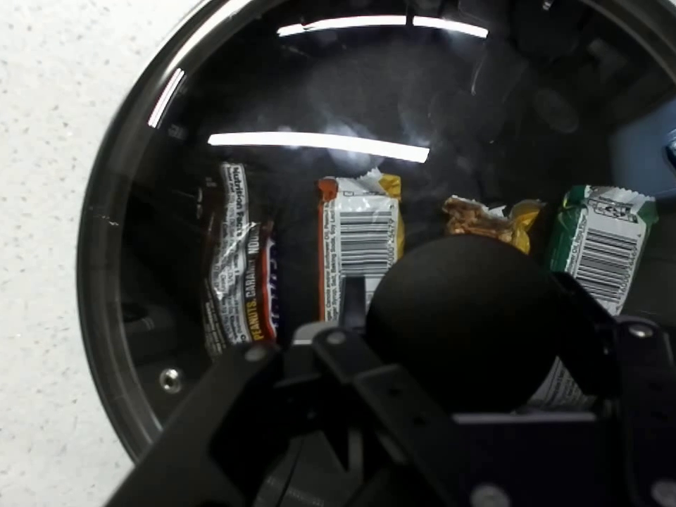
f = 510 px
**Question:** Give the depth of the knob near (x=463, y=324) relative to the camera.
**Answer:** ~14.4 centimeters

**Question:** Calculate the distance from the surface at (x=84, y=58) to the knob near (x=463, y=324).
**Answer:** ~22.6 centimeters

**Question:** need distance the surface at (x=253, y=84) to the surface at (x=511, y=282)
**Answer:** ~16.4 centimeters

**Question:** Has the surface at (x=222, y=378) got more than 5 centimeters of space between it and the camera? Reply YES or NO.
**Answer:** YES

**Question:** Judging by depth only, is the surface at (x=511, y=282) nearer to the viewer than the surface at (x=61, y=340)? Reply YES or NO.
**Answer:** YES

